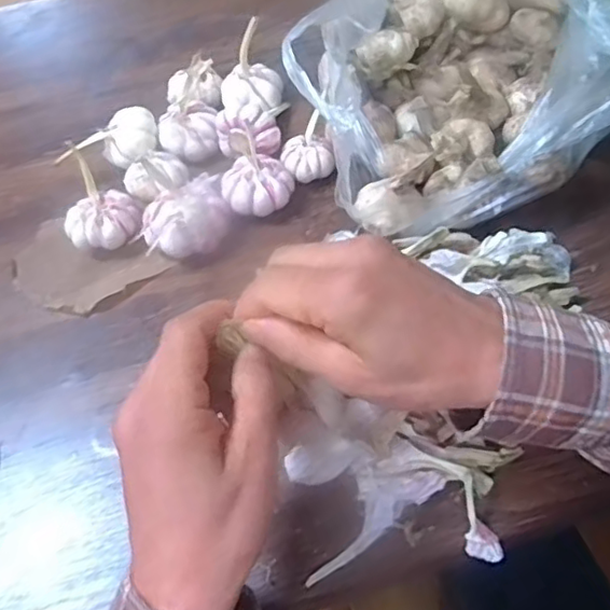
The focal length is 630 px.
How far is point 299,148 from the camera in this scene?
0.512 meters

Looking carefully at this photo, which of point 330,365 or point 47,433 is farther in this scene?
point 47,433

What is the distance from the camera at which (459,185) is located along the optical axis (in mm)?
468

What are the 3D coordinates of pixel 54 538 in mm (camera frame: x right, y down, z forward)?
(-150, 137, 410)

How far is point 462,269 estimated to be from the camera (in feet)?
1.393

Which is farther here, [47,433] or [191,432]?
[47,433]

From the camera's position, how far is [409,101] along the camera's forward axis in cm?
51.8

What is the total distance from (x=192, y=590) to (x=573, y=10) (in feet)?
1.468

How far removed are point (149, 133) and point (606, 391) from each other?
0.419m

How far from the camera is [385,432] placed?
15.19 inches

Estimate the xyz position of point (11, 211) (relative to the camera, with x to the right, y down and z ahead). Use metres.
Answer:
(-0.251, -0.083, 0.550)

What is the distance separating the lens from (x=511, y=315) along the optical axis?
27.9 centimetres

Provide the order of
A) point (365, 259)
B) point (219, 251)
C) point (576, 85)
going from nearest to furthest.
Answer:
point (365, 259)
point (576, 85)
point (219, 251)

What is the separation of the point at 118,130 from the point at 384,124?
0.228 m

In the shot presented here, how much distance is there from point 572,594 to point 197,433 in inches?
17.04

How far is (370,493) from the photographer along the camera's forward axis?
390 millimetres

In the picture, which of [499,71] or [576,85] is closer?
[576,85]

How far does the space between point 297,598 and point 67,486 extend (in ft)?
0.539

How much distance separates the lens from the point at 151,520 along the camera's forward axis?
277 mm

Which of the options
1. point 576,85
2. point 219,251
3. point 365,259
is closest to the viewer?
point 365,259

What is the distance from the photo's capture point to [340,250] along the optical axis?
0.895 ft

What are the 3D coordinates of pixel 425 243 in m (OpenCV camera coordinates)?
(0.085, -0.045, 0.438)

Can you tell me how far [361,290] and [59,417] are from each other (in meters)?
0.281
